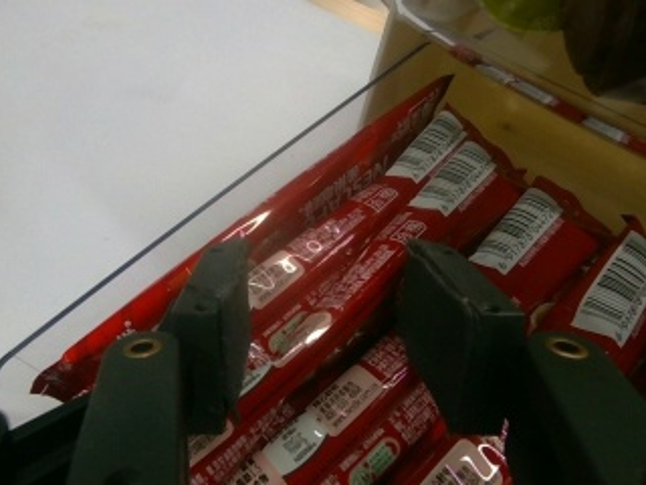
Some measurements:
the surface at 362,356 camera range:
10.8 centimeters
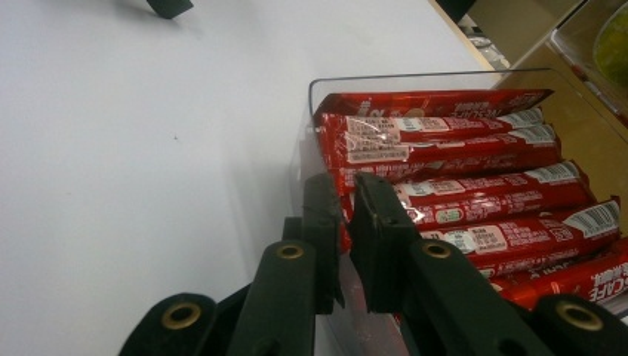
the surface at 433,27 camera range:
41.0 centimeters
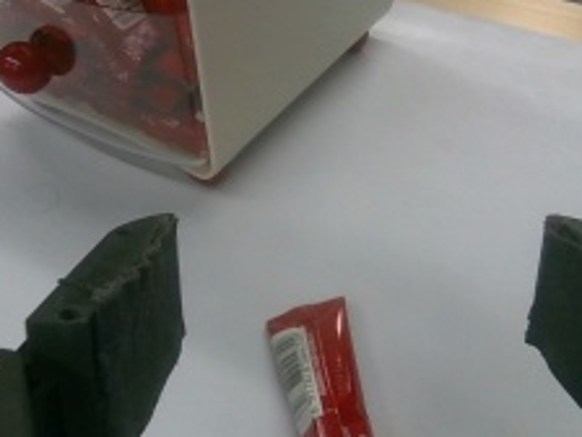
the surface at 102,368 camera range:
6.9 centimeters
